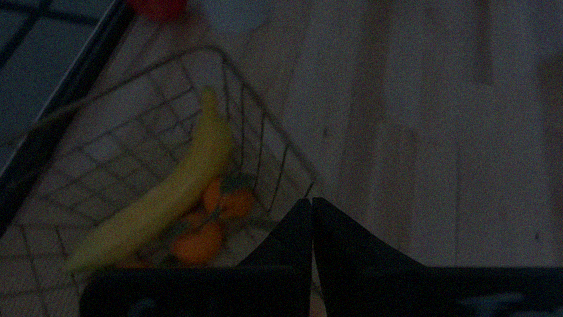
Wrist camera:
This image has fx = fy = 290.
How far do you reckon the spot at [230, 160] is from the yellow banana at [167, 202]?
8.4 cm
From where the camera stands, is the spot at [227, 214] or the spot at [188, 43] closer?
the spot at [227, 214]
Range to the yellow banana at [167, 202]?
25.2 cm
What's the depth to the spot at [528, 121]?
32.4 cm
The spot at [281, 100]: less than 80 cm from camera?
yep
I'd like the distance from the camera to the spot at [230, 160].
31.3 cm
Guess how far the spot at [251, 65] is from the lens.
36.5 cm
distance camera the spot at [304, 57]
36.8 cm
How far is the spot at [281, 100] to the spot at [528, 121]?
28.6 cm
